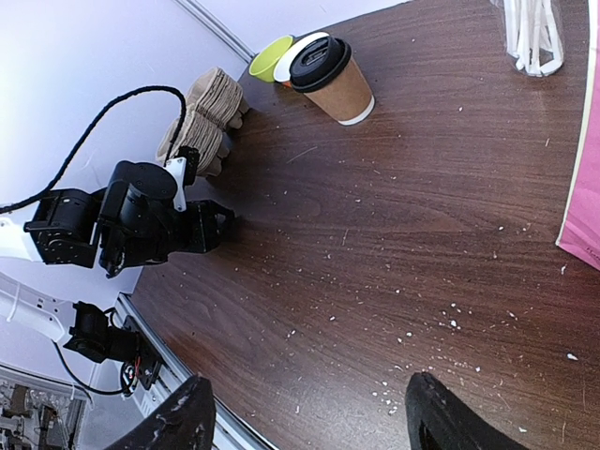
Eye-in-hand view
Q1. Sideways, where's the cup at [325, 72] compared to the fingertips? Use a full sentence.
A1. Measured sideways from the fingers, the position of the cup at [325, 72] is 0.023 m right.

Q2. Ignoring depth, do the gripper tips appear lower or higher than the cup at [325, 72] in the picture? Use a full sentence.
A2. The gripper tips are lower in the picture.

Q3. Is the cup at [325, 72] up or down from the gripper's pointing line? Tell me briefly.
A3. Go up.

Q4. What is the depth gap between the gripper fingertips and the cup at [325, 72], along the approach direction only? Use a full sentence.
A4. The gripper's remaining advance to be level with the cup at [325, 72] is 0.314 m.

